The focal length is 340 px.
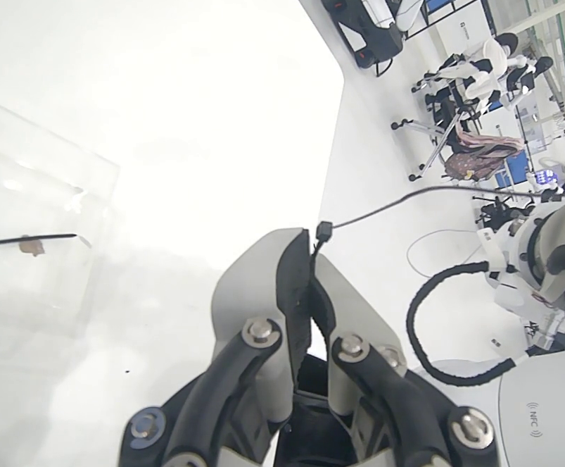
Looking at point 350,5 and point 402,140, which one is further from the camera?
point 402,140

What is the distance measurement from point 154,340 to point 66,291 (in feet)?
0.217

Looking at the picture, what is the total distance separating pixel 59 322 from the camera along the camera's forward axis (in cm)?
20.3

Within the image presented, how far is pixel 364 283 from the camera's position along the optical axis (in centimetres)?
197.8

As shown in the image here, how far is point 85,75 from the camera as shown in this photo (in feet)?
0.849

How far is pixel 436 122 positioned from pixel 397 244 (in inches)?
78.42

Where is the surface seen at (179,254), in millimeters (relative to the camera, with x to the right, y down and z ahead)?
(-83, 17, 279)

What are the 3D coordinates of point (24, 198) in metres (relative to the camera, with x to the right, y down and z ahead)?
(-0.154, -0.021, 0.208)

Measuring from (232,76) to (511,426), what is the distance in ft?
1.702

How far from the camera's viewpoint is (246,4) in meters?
0.453

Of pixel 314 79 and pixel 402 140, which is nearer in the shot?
pixel 314 79

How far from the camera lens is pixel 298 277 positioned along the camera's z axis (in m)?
0.115

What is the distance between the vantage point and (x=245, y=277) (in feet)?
0.351

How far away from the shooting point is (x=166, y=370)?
24.2 centimetres

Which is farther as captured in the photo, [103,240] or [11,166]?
[103,240]

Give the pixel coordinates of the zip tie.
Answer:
[324,229]

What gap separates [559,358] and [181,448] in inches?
19.51

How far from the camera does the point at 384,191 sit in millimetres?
2495
